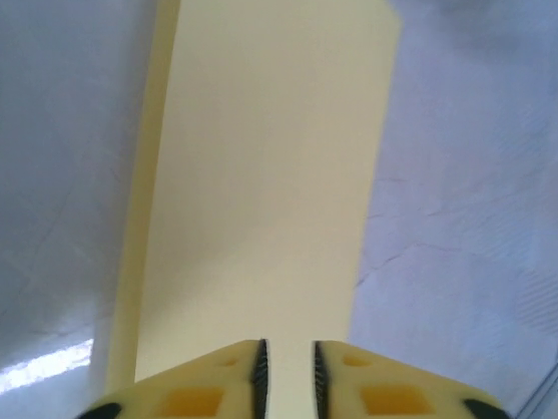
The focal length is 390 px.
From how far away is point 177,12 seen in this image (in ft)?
0.347

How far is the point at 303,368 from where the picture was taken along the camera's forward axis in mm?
168

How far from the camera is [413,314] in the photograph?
0.225m

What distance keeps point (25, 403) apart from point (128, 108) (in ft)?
0.259

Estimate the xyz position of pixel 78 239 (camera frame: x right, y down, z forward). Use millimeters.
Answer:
(-51, 7, 100)

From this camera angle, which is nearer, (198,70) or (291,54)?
(198,70)

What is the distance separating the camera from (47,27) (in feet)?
0.288

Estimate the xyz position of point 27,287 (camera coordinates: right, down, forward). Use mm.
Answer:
(-60, 19, 95)

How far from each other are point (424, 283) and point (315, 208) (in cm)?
11.0

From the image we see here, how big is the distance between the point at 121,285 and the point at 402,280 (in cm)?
15.0

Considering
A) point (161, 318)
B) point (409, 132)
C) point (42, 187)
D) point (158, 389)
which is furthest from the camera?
point (409, 132)

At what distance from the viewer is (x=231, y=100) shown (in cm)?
12.2

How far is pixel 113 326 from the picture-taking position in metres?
0.110

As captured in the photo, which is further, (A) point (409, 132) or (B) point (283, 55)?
(A) point (409, 132)

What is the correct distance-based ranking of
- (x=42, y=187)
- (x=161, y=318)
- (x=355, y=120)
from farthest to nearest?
(x=355, y=120), (x=161, y=318), (x=42, y=187)

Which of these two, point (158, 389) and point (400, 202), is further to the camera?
point (400, 202)

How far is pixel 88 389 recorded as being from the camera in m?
0.109

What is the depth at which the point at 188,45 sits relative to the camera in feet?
0.360

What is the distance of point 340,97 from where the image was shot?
0.502 ft

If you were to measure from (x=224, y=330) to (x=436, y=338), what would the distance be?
0.567 ft

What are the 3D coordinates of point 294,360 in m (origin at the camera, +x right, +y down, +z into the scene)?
(0.006, 0.063, 0.164)

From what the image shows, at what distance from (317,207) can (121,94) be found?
0.272 ft

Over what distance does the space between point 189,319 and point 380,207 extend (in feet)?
0.335
